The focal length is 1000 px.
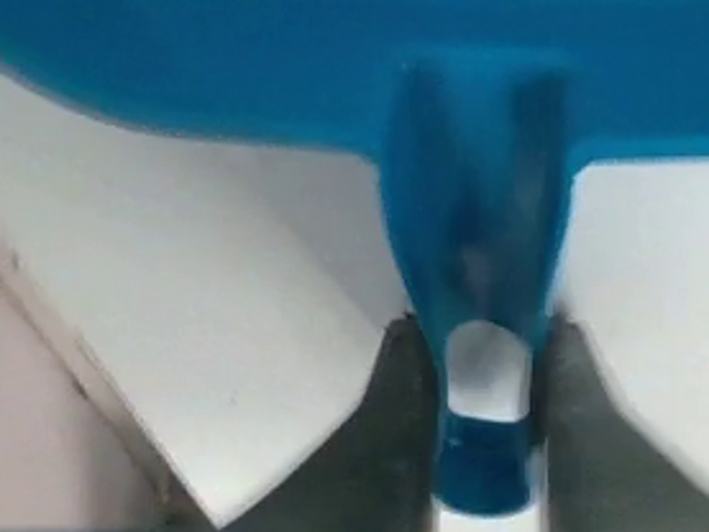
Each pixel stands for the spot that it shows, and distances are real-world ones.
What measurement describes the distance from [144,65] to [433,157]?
3.6cm

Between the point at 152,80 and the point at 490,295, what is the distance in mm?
51

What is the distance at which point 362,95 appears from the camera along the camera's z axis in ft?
0.386

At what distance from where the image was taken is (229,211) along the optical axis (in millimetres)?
149

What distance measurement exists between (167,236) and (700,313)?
0.080 m

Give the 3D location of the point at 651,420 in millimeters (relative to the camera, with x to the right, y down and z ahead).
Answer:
(49, 26, 163)

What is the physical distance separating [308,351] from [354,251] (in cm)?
2.5

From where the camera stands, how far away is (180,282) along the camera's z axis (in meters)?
0.162

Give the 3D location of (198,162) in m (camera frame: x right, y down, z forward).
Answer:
(-0.021, -0.015, 0.143)

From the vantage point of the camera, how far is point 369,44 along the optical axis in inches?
4.68

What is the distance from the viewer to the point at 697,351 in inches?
5.96

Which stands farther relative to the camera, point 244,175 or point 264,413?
point 264,413

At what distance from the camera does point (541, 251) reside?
5.01 inches

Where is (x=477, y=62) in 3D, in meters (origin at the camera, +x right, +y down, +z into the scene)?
(0.014, -0.024, 0.116)

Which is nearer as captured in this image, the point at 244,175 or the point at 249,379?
the point at 244,175

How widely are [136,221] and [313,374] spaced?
0.128ft

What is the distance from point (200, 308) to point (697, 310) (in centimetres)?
7.7

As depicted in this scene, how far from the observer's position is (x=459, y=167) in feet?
0.415

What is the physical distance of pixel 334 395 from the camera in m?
0.174

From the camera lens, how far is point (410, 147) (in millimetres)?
121
